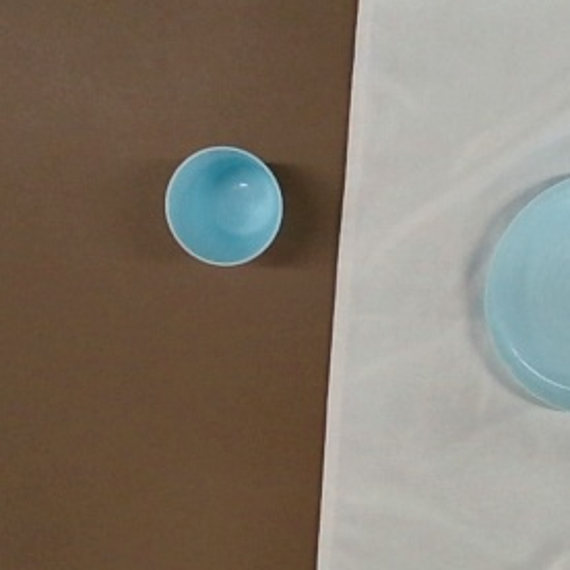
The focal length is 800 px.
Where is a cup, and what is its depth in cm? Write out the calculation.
Location: (224, 207)
Edges: (225, 147), (225, 267)
Span in the image = 267 - 147 = 120 px
Real span ≈ 8.5 cm
Depth = focal length × real span / span in the image = 800 × 8.5 / 120 = 56.7 cm
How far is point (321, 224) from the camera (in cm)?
60.2
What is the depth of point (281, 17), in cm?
57.4
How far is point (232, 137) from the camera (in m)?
0.592
